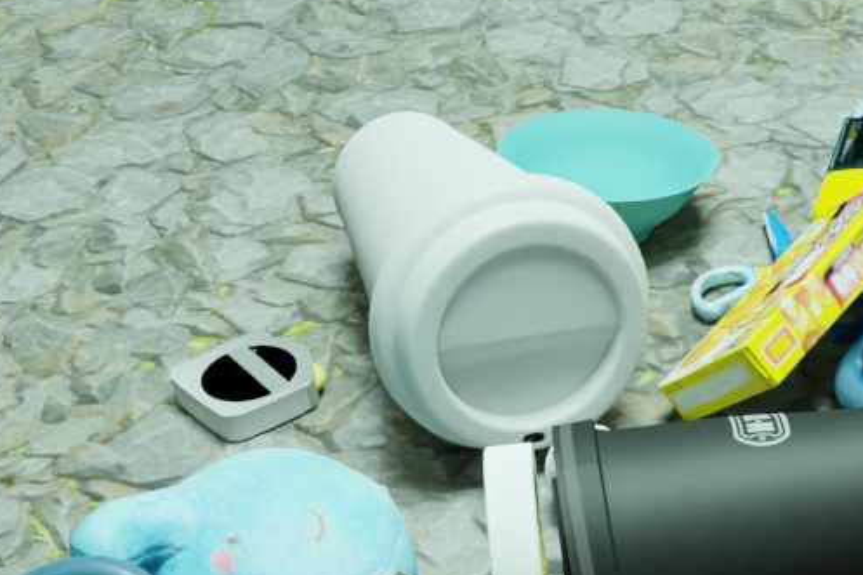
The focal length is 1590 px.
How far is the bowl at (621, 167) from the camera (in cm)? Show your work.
Edges: (526, 120), (676, 213)
True span across the line of sight ≈ 9.9 cm
Span in pixels = √((676 − 526)² + (213 − 120)²) = 176 px
Distance = focal length × true span ÷ span in pixels = 1590 × 9.9 ÷ 176 = 89.4 cm
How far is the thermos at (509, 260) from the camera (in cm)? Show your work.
Edges: (440, 119), (440, 438)
True span across the line of sight ≈ 15.9 cm
Span in pixels = 438 − 119 = 319 px
Distance = focal length × true span ÷ span in pixels = 1590 × 15.9 ÷ 319 = 79.3 cm
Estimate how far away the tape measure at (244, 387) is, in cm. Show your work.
Edges: (184, 408), (310, 354)
True span across the line of sight ≈ 6.9 cm
Span in pixels = √((310 − 184)² + (408 − 354)²) = 137 px
Distance = focal length × true span ÷ span in pixels = 1590 × 6.9 ÷ 137 = 80.1 cm
